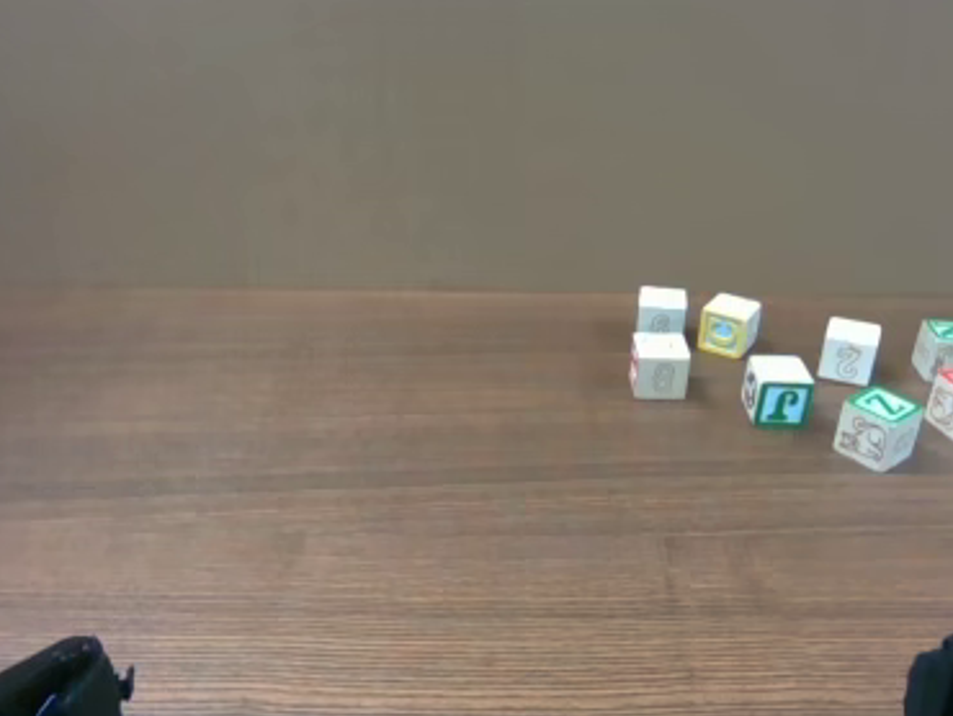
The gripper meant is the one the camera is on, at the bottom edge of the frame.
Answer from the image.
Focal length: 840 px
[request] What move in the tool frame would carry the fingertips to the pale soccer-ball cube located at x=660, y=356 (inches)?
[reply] right by 3.0in, down by 4.8in, forward by 14.4in
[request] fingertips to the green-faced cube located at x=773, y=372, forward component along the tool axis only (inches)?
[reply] 13.7in
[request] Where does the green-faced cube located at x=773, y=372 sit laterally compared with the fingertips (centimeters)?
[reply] right by 13.6cm
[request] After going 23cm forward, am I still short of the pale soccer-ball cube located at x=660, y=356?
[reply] yes
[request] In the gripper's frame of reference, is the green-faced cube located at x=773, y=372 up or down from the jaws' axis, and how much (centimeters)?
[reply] down by 12.4cm
